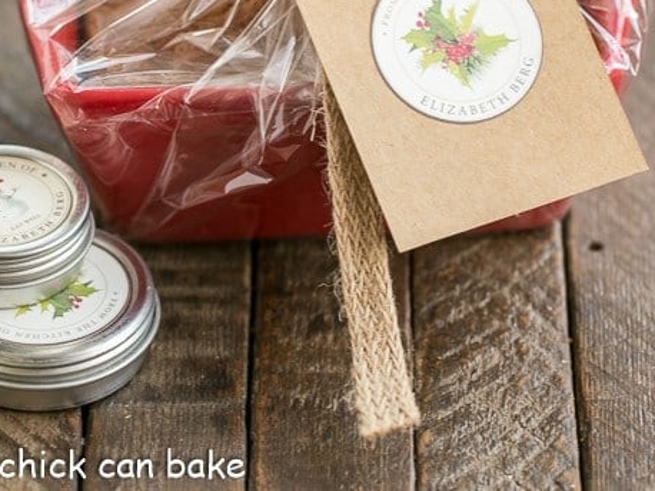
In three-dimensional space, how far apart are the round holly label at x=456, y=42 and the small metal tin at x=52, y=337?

5.0 inches

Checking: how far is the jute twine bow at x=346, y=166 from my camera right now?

22.8 inches

